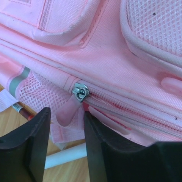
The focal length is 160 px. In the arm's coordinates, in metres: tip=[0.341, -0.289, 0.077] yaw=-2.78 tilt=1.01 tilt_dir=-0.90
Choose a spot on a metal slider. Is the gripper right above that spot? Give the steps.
Metal slider: at (80, 92)
Going straight down, the gripper lands at: (66, 113)
Offset right in the picture: about 0.023 m
Offset up in the picture: about 0.017 m
Picture right, in the arm's axes = (cos(yaw), sin(yaw)) = (cos(-2.78), sin(-2.78)) = (-0.935, -0.354)
Picture up, in the arm's axes = (-sin(yaw), cos(yaw)) = (0.354, -0.935)
Move = offset right * picture right + offset up * picture up = 0.023 * (-0.935, -0.354) + 0.017 * (0.354, -0.935) = (-0.015, -0.024) m
Target = tip + move = (0.341, -0.289) + (-0.015, -0.024) = (0.326, -0.313) m
Length of the move = sqrt((-0.015)^2 + (-0.024)^2) = 0.028 m
Lined up (within 0.02 m)? 0.028 >= 0.02, so no
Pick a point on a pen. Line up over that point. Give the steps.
Pen: at (21, 112)
Going straight down, the gripper lands at: (66, 113)
Offset right in the picture: about -0.098 m
Offset up in the picture: about -0.006 m
Picture right, in the arm's axes = (cos(yaw), sin(yaw)) = (cos(-2.78), sin(-2.78)) = (-0.935, -0.354)
Picture up, in the arm's axes = (-sin(yaw), cos(yaw)) = (0.354, -0.935)
Move = offset right * picture right + offset up * picture up = -0.098 * (-0.935, -0.354) + (-0.006) * (0.354, -0.935) = (0.090, 0.040) m
Target = tip + move = (0.341, -0.289) + (0.090, 0.040) = (0.431, -0.249) m
Length of the move = sqrt(0.090^2 + 0.040^2) = 0.098 m
Lined up to begin with (within 0.02 m)? 0.098 >= 0.02, so no
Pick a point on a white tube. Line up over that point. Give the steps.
White tube: at (67, 158)
Going straight down, the gripper lands at: (66, 113)
Offset right in the picture: about -0.025 m
Offset up in the picture: about -0.060 m
Picture right, in the arm's axes = (cos(yaw), sin(yaw)) = (cos(-2.78), sin(-2.78)) = (-0.935, -0.354)
Picture up, in the arm's axes = (-sin(yaw), cos(yaw)) = (0.354, -0.935)
Move = offset right * picture right + offset up * picture up = -0.025 * (-0.935, -0.354) + (-0.060) * (0.354, -0.935) = (0.002, 0.065) m
Target = tip + move = (0.341, -0.289) + (0.002, 0.065) = (0.343, -0.224) m
Length of the move = sqrt(0.002^2 + 0.065^2) = 0.065 m
Lined up to begin with (within 0.02 m)? 0.065 >= 0.02, so no
